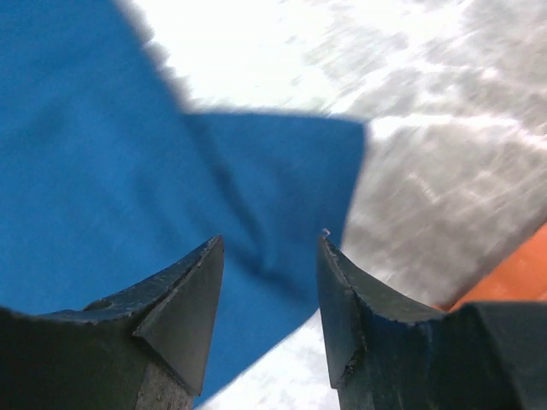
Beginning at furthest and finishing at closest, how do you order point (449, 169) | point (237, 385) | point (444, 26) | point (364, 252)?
point (237, 385) > point (364, 252) > point (449, 169) > point (444, 26)

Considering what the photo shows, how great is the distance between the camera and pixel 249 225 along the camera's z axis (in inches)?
8.87

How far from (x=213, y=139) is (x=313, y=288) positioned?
0.414 ft

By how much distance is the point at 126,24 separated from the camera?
18.6 cm

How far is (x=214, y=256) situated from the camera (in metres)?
0.129

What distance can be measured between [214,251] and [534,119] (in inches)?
8.19

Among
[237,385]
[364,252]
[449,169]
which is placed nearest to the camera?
[449,169]

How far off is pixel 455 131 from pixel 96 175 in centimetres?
22.9

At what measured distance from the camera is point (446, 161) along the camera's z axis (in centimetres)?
21.3

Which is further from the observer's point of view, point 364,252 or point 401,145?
point 364,252

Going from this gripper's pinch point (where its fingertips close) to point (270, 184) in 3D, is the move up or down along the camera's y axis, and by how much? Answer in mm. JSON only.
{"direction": "up", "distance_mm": 30}

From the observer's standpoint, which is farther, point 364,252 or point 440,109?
point 364,252

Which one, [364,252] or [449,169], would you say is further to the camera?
[364,252]

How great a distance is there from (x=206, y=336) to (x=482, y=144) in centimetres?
19.7

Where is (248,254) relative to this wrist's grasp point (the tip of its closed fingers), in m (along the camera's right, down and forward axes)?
(-0.017, 0.017, 0.084)

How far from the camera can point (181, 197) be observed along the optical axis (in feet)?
0.717

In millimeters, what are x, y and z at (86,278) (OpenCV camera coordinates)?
(-141, 55, 243)

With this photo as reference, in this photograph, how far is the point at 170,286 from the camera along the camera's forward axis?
3.53 inches

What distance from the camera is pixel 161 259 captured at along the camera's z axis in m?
0.235

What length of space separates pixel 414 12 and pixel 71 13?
0.191 m

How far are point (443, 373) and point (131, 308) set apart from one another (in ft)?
0.201

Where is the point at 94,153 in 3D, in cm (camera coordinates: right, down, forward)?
(-11.7, -3.2, 21.0)

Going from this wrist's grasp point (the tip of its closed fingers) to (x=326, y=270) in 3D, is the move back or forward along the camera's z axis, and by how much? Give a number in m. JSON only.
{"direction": "back", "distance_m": 0.039}

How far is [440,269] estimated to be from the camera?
0.239m

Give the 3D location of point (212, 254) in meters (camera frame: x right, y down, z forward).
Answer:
(-0.025, 0.019, 0.125)

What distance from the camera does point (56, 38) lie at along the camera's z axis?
18.9 centimetres

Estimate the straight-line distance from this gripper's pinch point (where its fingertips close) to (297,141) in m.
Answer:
0.082
